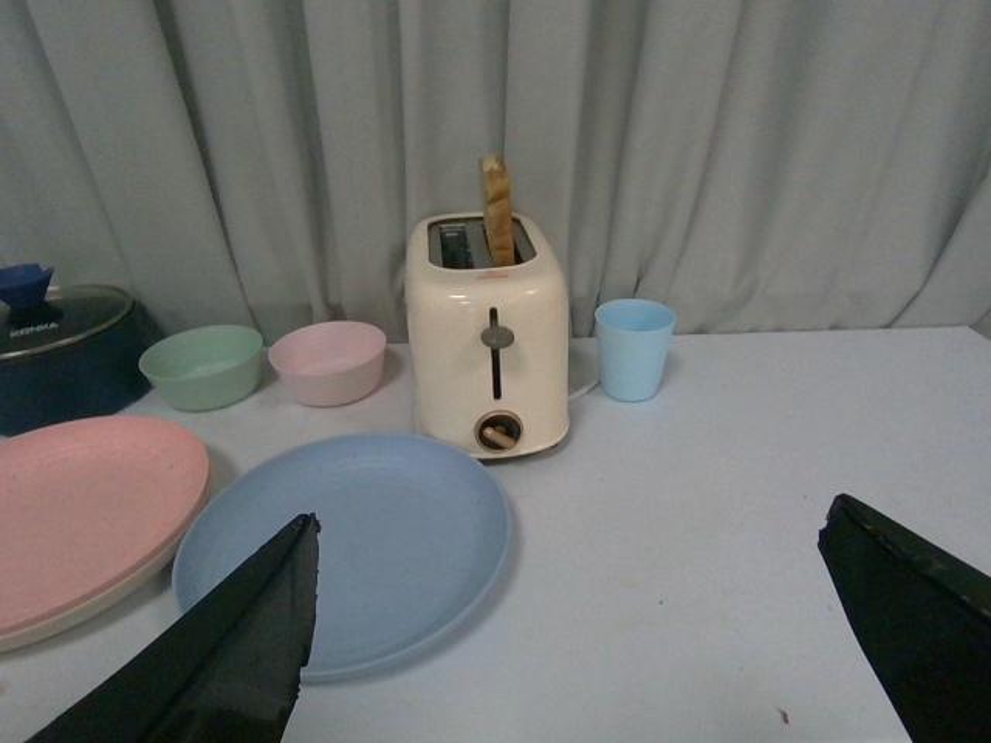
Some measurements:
(1) In the camera image, which side of the gripper is the toaster on: left or right?
Solution: Left
(2) If the gripper's fingertips can travel only 20 centimeters, is the blue plate at column 414, row 517 within reach?
Solution: No
(3) Ignoring horizontal offset, is the blue plate at column 414, row 517 down or up from the toaster in the frame?
Solution: Down
